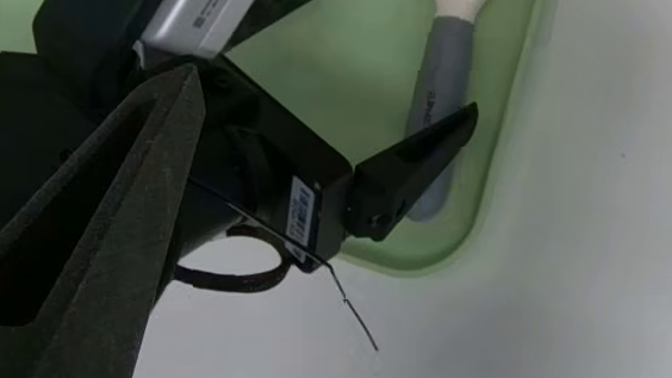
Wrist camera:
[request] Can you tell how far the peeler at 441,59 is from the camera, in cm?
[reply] Roughly 31.7 cm
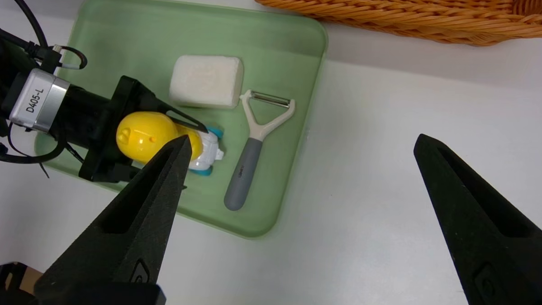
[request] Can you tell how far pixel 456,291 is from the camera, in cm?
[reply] Roughly 27.7 cm
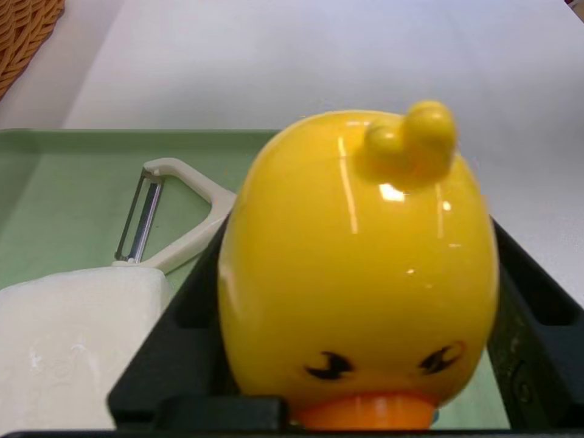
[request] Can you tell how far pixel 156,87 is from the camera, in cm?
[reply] Roughly 26.6 cm
